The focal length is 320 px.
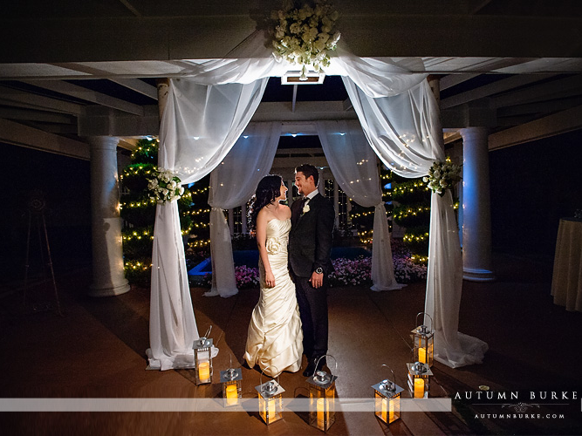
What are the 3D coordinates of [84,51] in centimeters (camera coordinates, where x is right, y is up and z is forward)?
(-190, 154, 302)

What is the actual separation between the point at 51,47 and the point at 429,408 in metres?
4.45

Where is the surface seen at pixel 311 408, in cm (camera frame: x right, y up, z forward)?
(14, -132, 223)

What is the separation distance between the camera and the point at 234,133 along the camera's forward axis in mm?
3145

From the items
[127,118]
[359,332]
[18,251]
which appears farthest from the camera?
[18,251]

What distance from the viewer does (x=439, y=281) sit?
3230 mm

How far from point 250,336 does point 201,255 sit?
7.33 metres

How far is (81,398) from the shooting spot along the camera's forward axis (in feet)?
8.90

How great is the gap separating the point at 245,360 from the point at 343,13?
11.2ft

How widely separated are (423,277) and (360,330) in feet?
9.71

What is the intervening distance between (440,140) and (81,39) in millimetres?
3532

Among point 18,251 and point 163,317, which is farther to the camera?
point 18,251

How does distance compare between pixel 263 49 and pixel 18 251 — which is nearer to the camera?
pixel 263 49

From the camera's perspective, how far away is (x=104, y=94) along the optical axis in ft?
16.5

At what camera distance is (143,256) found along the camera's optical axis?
6730mm

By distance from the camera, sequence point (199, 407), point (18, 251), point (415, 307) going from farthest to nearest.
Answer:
point (18, 251), point (415, 307), point (199, 407)

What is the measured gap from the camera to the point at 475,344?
10.4 feet

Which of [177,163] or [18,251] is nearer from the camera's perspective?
[177,163]

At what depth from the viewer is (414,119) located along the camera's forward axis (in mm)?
3195

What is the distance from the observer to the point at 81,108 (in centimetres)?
566

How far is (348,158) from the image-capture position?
5737 millimetres

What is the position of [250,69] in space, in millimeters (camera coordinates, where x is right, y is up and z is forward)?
(-335, 1253, 2727)

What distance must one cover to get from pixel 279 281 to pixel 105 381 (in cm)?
182
